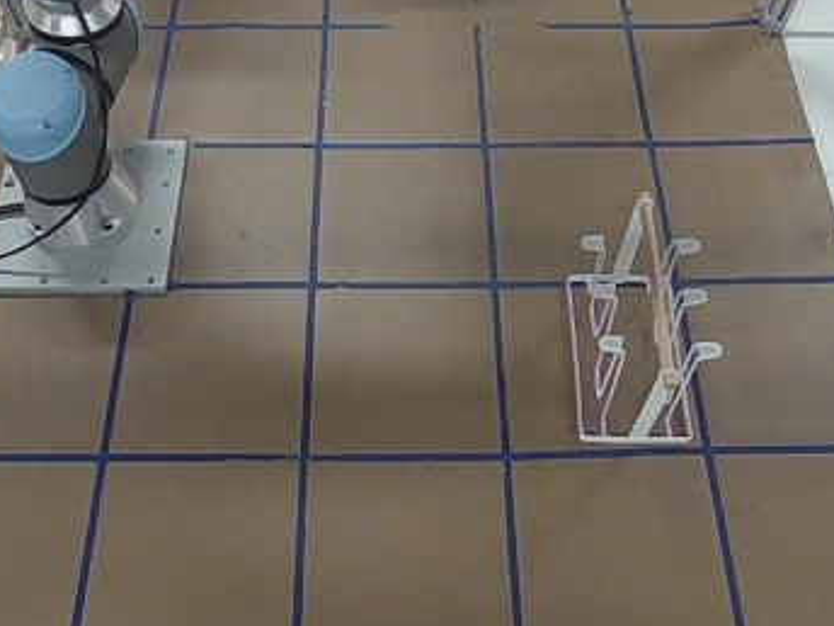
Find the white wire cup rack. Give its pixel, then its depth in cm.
(633, 365), 111.7 cm
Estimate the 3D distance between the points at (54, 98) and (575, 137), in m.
0.710
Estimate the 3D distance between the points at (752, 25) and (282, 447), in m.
0.987
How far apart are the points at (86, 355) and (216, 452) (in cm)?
22.2
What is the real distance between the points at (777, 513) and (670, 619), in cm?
18.4
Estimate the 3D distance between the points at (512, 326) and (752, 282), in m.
0.328
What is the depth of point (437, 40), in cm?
140.4
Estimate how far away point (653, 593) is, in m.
0.979
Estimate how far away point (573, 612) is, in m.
0.972
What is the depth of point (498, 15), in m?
1.437
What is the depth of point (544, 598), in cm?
97.9
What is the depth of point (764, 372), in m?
1.113
